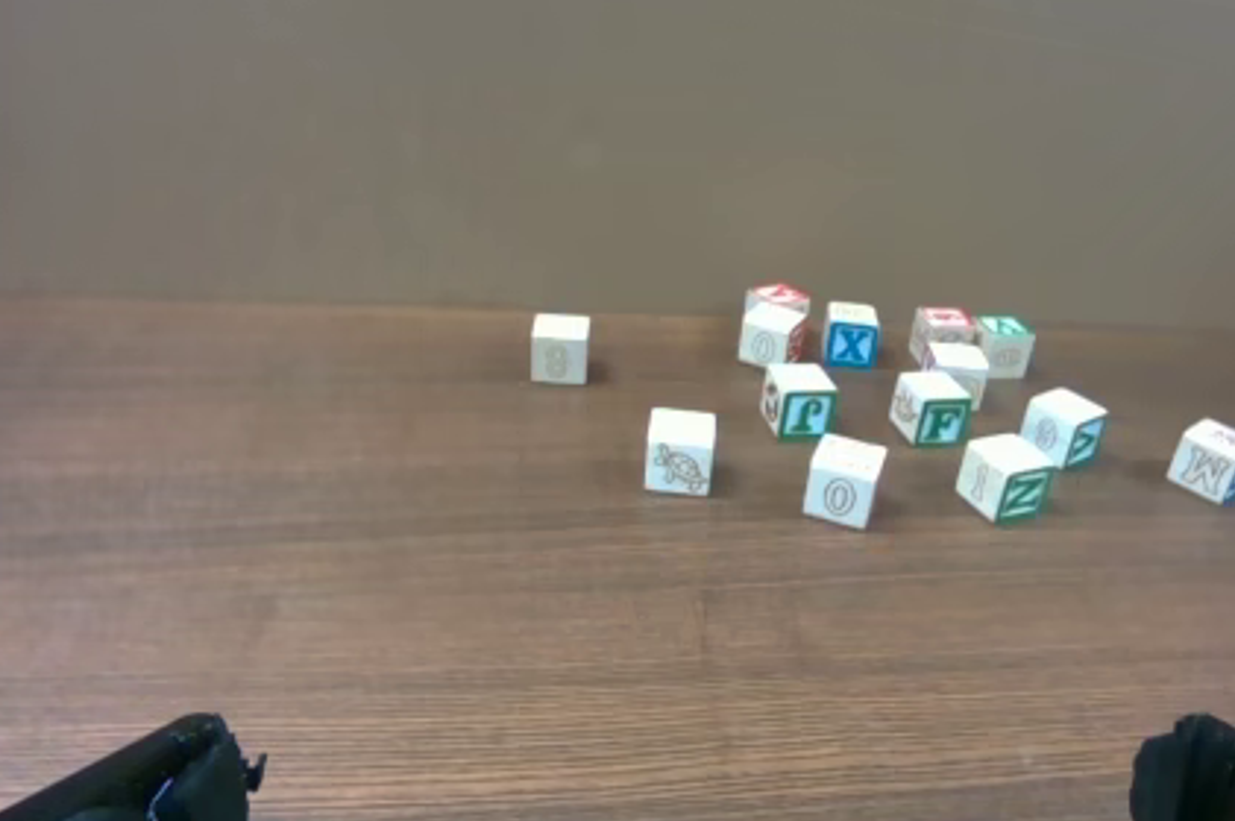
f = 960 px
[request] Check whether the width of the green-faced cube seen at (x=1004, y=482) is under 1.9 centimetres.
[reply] no
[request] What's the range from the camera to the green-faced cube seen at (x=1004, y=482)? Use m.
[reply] 0.45 metres
